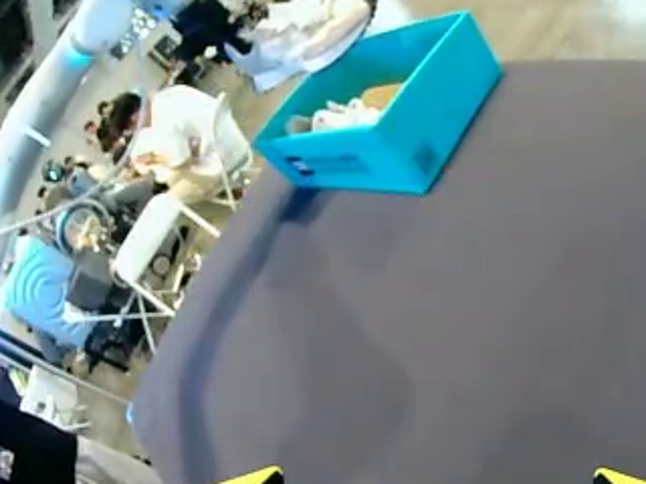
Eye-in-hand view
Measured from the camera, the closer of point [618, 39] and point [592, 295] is point [592, 295].
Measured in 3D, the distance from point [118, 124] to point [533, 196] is two hundred thirty-three centimetres.
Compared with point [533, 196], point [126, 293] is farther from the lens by two hundred thirteen centimetres.
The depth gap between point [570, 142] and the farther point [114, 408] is two hundred eighty centimetres.
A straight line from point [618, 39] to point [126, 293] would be three hundred twenty-eight centimetres long.
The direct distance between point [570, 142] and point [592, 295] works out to twenty-four centimetres.
